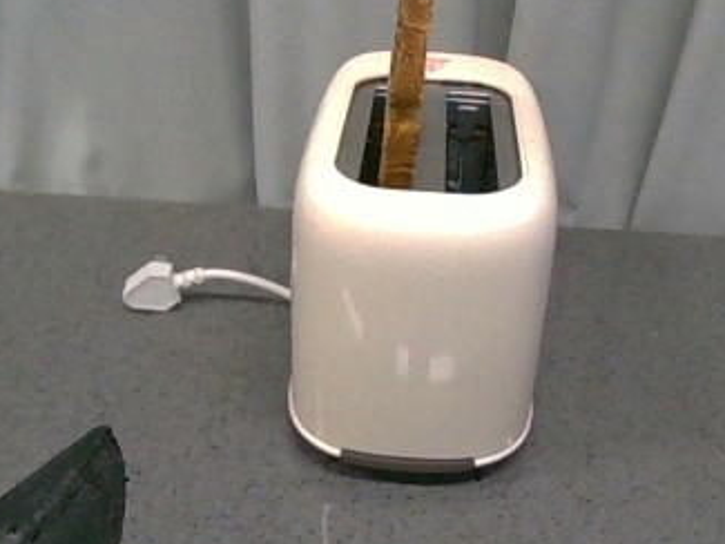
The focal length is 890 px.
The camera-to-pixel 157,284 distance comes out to 609mm.
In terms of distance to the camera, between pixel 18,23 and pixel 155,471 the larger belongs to pixel 18,23.
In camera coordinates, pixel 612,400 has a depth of 543mm.
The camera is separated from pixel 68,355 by 573mm.
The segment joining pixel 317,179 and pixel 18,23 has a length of 397mm.
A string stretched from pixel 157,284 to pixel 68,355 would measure 75mm.
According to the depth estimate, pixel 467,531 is 453mm from the camera.
